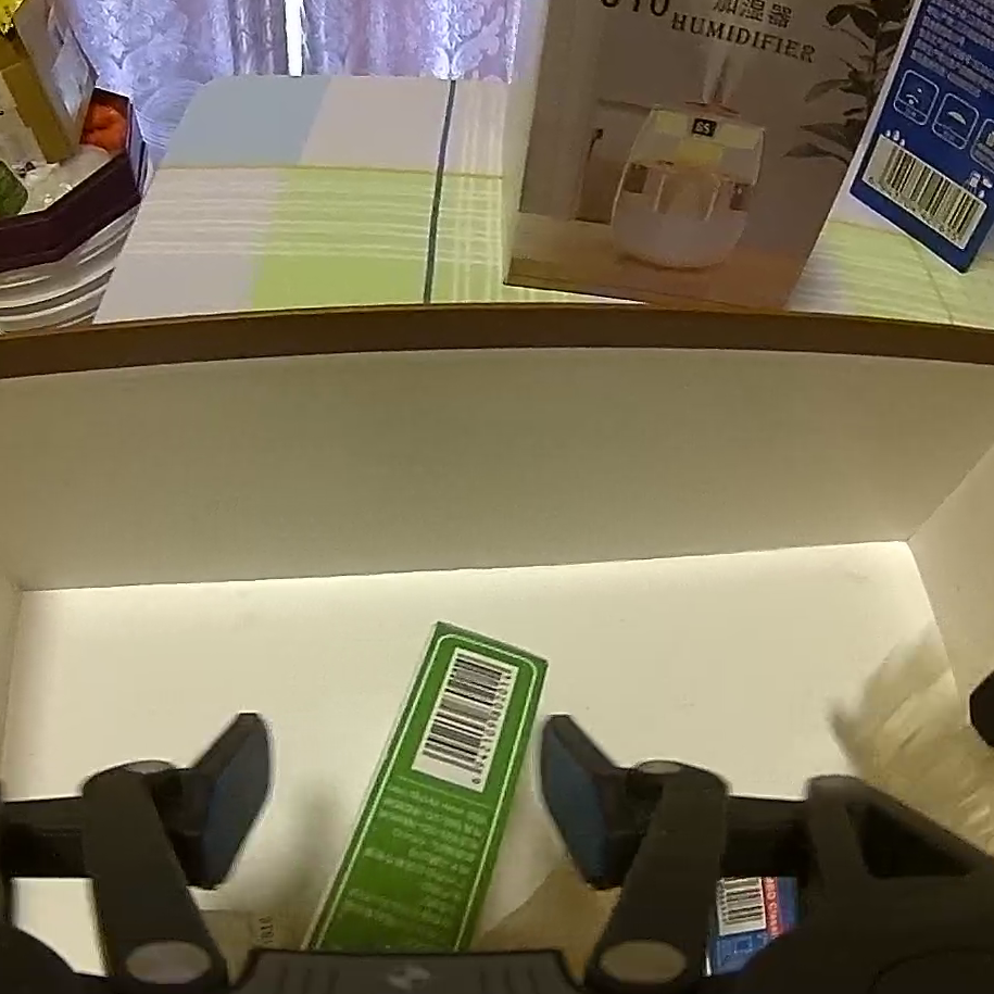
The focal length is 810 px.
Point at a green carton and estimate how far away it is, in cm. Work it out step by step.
Pixel: (430, 808)
Edge pixels: (373, 781), (502, 833)
Span in pixels = √((502 - 373)² + (833 - 781)²) = 139 px
Actual span ≈ 2.9 cm
Depth = focal length · actual span / span in pixels = 810 · 2.9 / 139 = 16.9 cm
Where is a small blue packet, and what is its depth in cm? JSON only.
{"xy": [751, 917], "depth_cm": 17.5}
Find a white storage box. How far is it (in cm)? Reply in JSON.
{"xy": [409, 455], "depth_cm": 20.4}
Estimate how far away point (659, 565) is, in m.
0.264
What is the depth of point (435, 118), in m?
0.410
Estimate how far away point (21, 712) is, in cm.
22.8
